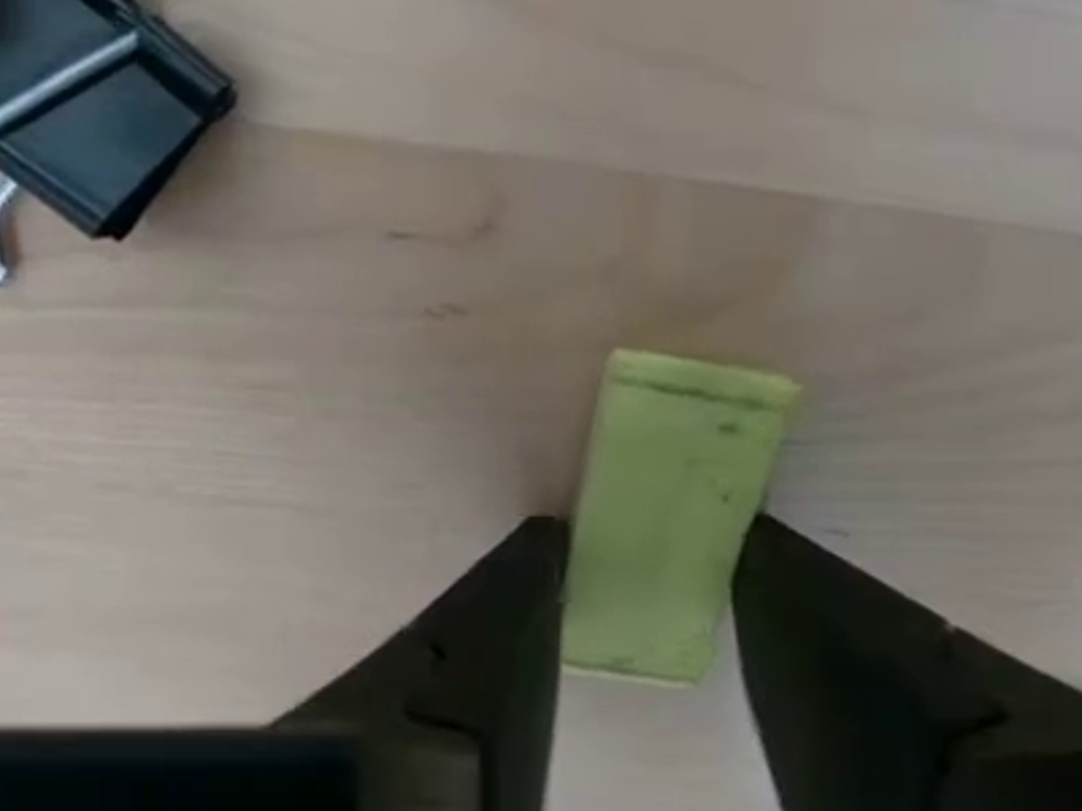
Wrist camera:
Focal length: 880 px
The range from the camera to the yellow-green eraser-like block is 9.4 cm.
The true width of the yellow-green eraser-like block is 1.8 cm.
